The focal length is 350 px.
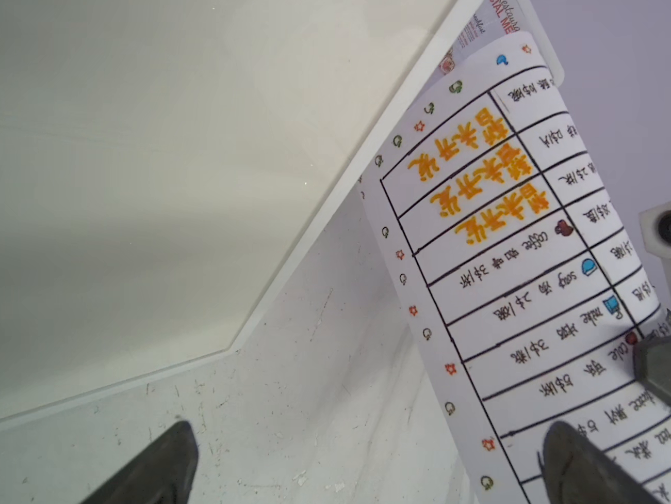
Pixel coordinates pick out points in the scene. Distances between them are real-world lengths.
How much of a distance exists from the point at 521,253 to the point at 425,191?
2.40 inches

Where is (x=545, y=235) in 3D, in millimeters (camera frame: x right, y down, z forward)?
(104, -8, 160)

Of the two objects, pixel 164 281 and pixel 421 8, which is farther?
pixel 164 281

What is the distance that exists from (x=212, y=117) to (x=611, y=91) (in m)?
0.567

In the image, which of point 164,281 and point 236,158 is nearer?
point 236,158

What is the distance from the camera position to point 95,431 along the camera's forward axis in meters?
0.214

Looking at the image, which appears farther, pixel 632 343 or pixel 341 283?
pixel 341 283

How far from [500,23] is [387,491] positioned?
1.522ft

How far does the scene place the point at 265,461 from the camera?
258 mm

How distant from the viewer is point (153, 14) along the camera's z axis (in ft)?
0.257

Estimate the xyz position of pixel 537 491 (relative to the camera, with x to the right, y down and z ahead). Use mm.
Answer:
(96, 106, 157)

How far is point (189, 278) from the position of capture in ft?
0.545

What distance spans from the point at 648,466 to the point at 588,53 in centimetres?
52.1

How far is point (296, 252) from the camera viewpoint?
189mm

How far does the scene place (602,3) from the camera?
42.6 cm

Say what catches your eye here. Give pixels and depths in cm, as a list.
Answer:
- sheet [505, 261]: 16.9 cm

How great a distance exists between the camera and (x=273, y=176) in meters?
0.136

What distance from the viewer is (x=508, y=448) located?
0.167 meters
